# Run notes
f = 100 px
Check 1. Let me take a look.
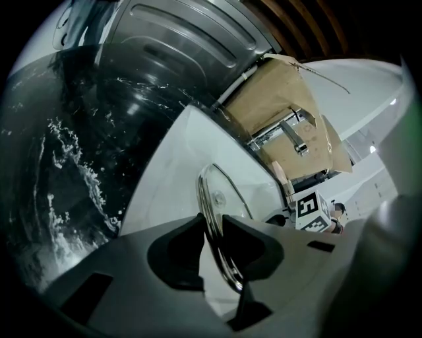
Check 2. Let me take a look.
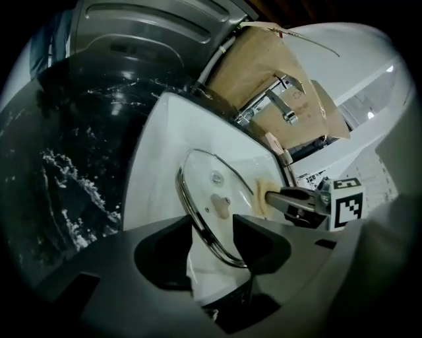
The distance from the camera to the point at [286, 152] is 49.8 cm.
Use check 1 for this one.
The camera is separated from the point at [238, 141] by 23.6 cm.
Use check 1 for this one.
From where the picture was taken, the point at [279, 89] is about 20.6 cm away.
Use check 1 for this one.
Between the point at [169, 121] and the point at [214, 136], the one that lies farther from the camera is the point at [214, 136].
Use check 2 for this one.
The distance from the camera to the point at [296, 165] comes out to 119.7 cm.
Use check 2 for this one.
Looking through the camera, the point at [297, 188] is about 19.3 cm away.
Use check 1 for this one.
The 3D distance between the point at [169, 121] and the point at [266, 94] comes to 30.9 cm.
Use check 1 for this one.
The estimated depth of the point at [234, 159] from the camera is 29.0 cm.
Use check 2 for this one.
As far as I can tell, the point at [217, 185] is 31.9 cm from the camera.
